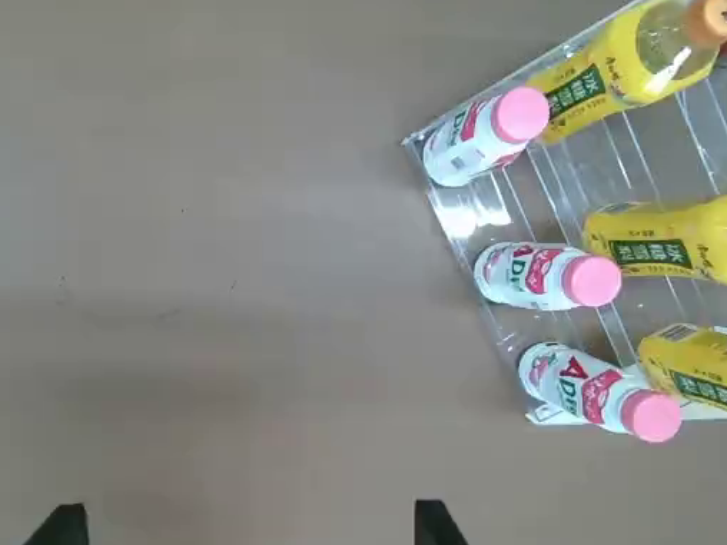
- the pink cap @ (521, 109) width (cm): 4.0
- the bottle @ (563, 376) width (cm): 5.2
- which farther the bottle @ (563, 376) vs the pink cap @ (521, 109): bottle
